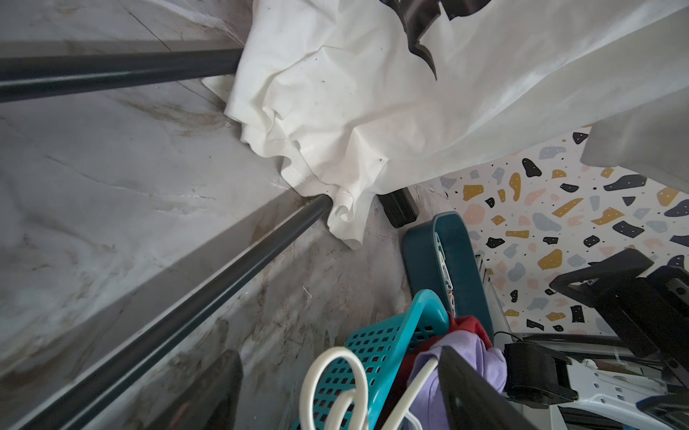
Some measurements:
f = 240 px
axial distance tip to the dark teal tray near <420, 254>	25.5 centimeters.
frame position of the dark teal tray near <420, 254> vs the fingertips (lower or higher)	Higher.
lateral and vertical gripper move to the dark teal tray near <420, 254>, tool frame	12.5 centimeters to the right, 12.3 centimeters down.
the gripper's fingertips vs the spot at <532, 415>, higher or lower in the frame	Higher.
